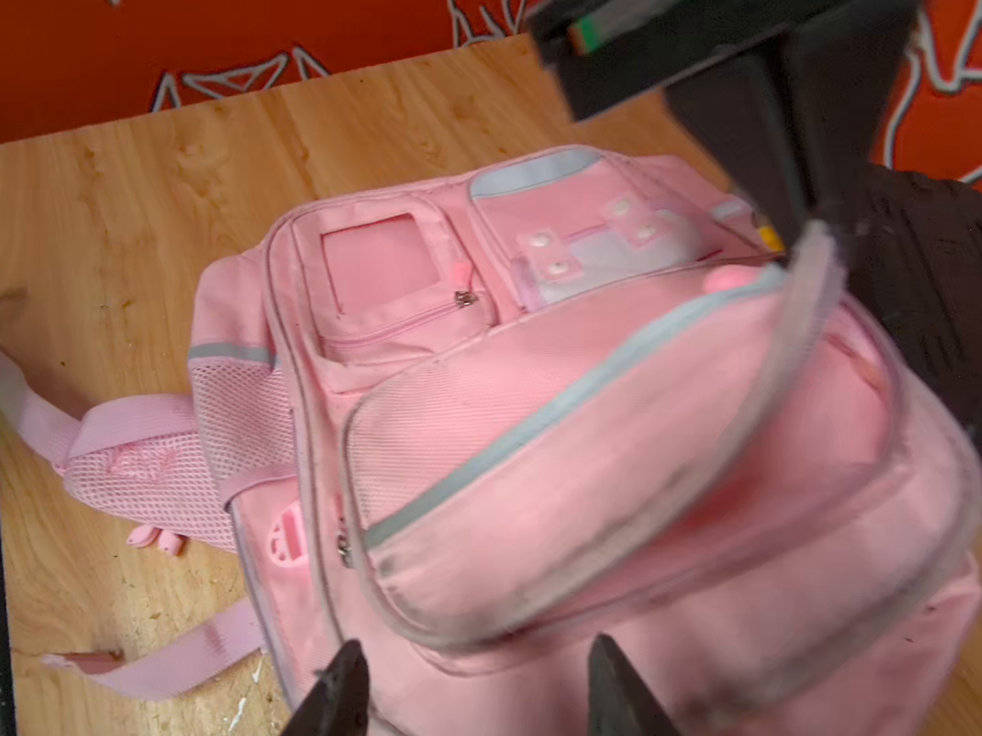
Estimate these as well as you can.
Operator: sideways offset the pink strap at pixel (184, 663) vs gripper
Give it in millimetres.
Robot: 150 millimetres left
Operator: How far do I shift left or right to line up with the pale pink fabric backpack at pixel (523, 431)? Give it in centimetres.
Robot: 2 centimetres right
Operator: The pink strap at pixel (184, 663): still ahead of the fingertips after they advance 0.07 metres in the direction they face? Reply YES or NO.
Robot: YES
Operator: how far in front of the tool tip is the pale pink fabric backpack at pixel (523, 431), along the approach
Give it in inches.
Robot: 3 inches
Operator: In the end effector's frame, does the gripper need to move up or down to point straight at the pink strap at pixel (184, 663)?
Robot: down
